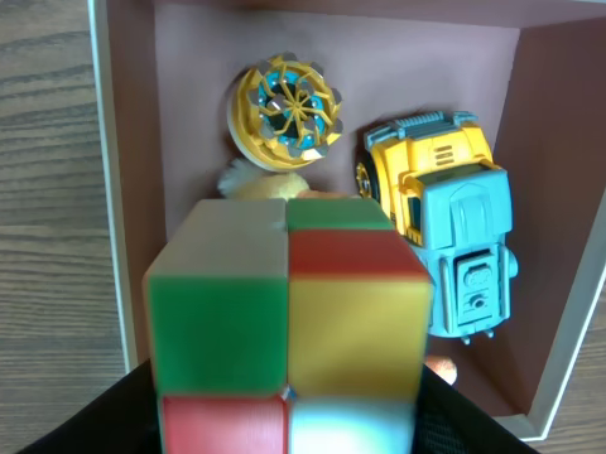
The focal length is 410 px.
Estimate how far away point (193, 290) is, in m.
0.066
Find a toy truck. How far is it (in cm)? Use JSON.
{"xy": [446, 221], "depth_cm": 17.4}
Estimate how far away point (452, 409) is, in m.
0.068
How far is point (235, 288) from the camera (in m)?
0.066
